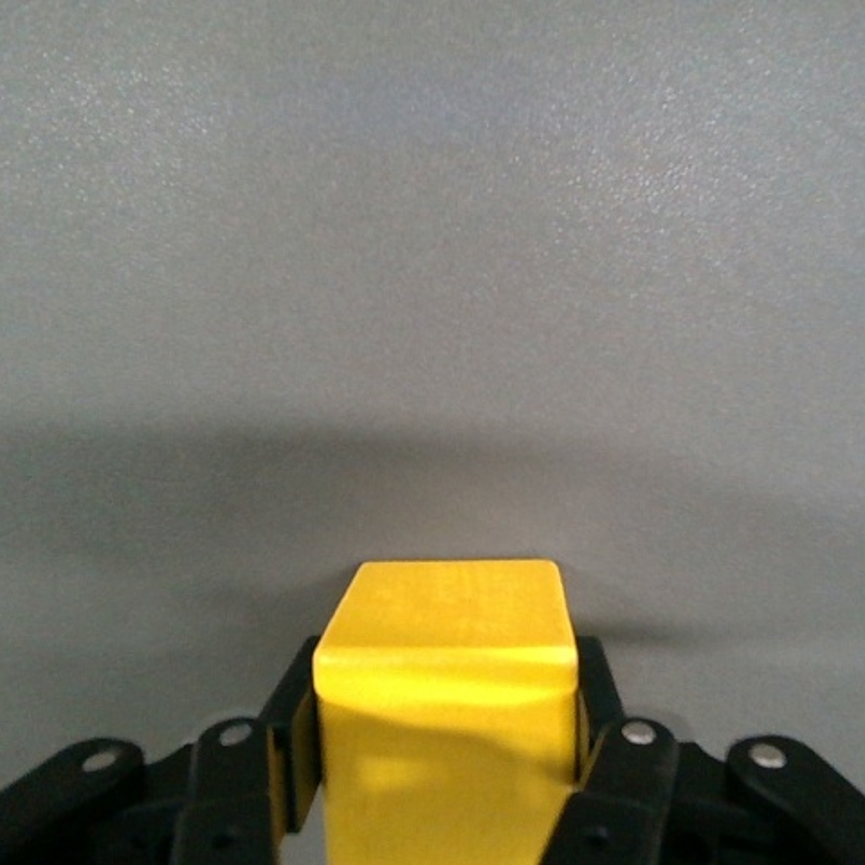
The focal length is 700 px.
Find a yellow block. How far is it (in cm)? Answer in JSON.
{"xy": [446, 658], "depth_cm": 12.7}
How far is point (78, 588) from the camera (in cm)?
17.4
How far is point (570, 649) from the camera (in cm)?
12.9
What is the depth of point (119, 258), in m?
0.163
